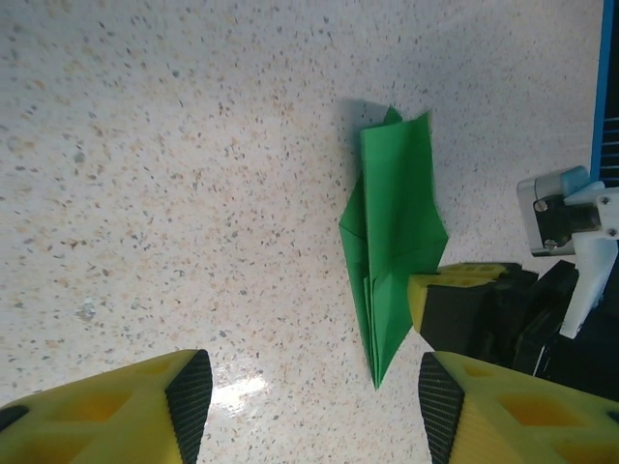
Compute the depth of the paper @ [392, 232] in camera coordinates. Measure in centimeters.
28.6 centimeters.

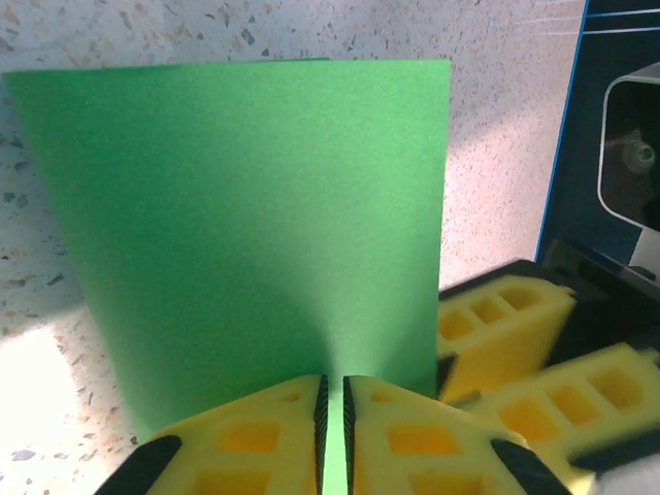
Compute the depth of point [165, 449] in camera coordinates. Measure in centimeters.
6.0 centimeters.

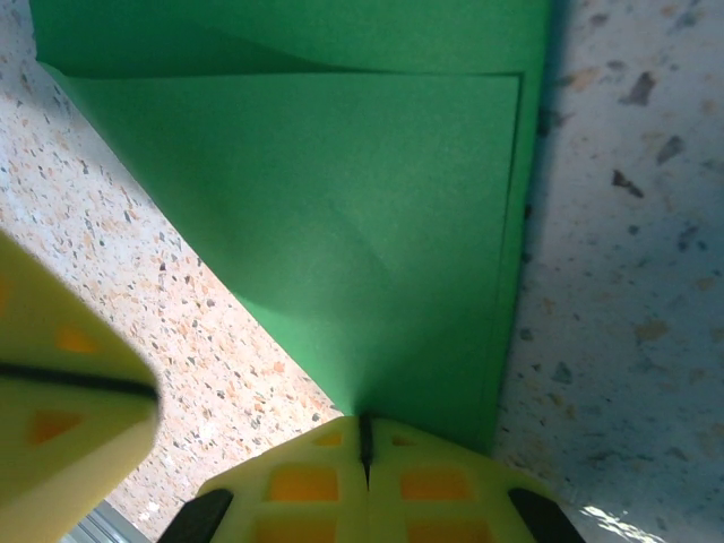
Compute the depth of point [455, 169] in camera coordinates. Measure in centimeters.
5.8 centimeters.

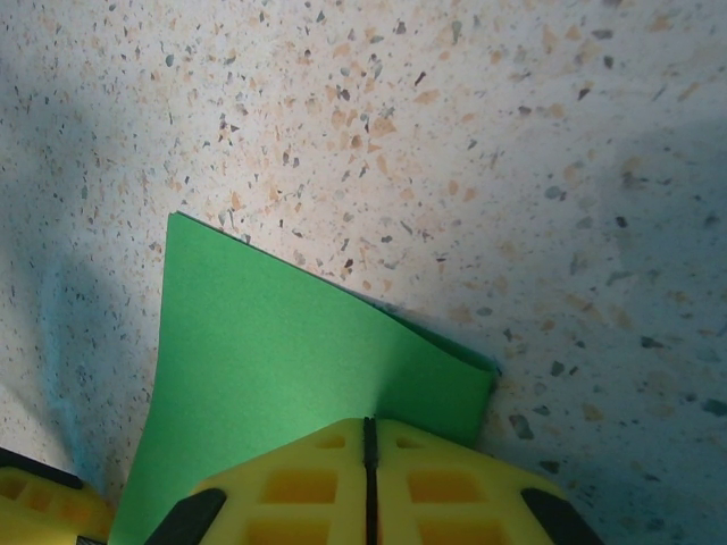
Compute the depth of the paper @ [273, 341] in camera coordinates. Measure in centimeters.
10.8 centimeters.

